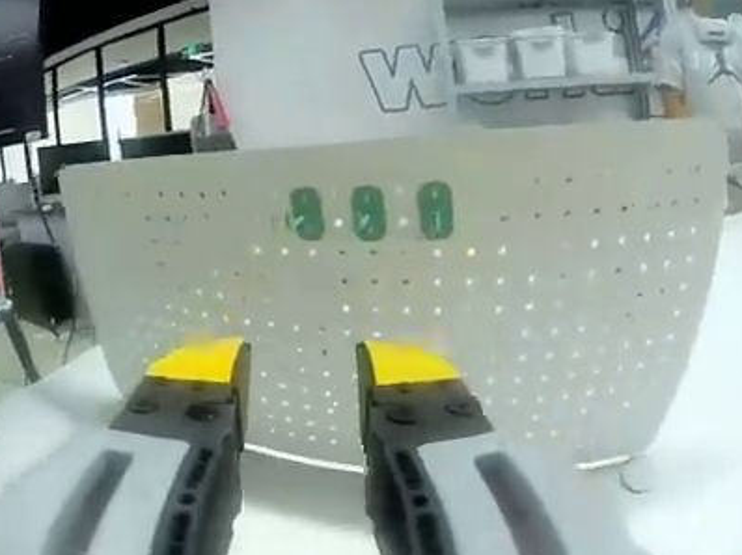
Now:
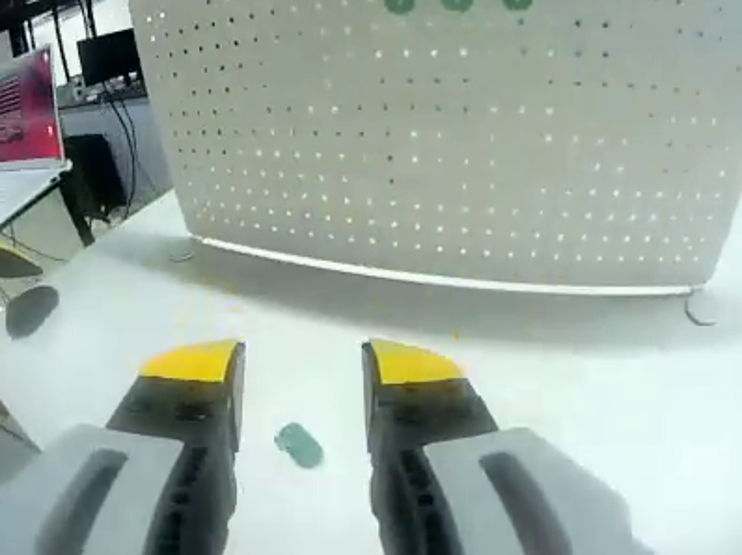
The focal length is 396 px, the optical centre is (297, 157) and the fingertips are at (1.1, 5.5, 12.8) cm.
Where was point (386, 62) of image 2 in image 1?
[303, 272]
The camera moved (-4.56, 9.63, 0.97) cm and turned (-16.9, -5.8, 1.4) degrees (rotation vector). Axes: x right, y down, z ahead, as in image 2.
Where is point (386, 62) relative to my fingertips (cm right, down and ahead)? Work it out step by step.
In image 1: (303, 272)
Lens distortion: too large to triangulate
Depth by eye ≈ 34.6 cm
Right of the camera ≈ 8.1 cm
Down from the camera ≈ -8.7 cm
From the fingertips = (right, down, depth) − fingertips = (8.1, -8.7, 34.6) − (1.1, 5.5, 12.8) = (7.0, -14.2, 21.8) cm
Between the fingers? no
